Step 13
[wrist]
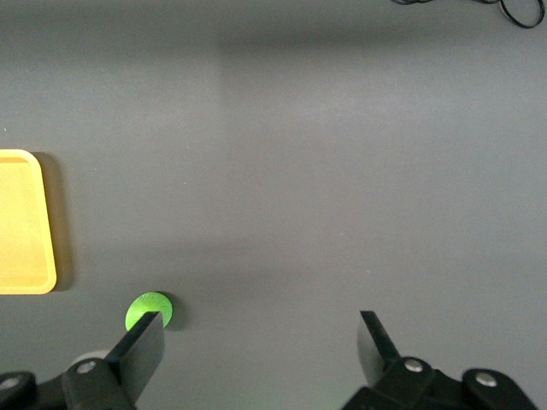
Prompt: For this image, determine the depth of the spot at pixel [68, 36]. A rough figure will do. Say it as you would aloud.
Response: Five hundred fifty-three millimetres

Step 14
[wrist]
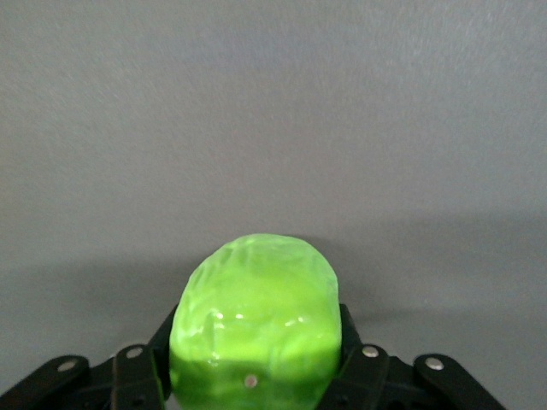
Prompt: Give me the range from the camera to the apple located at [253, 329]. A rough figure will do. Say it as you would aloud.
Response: One hundred thirteen millimetres

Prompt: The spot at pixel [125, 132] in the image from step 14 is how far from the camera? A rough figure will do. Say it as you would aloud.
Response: One hundred sixty-five millimetres

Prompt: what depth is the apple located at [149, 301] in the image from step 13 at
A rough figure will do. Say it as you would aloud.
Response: Five hundred ninety-four millimetres

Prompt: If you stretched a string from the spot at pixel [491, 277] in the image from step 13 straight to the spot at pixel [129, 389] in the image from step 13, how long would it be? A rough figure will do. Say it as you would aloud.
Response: Six hundred fifty-seven millimetres

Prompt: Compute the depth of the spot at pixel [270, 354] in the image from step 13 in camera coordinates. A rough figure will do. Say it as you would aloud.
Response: Six hundred forty-one millimetres

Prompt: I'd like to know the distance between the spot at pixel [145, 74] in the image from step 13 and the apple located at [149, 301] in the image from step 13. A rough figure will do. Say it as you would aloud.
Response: Three hundred ninety-eight millimetres

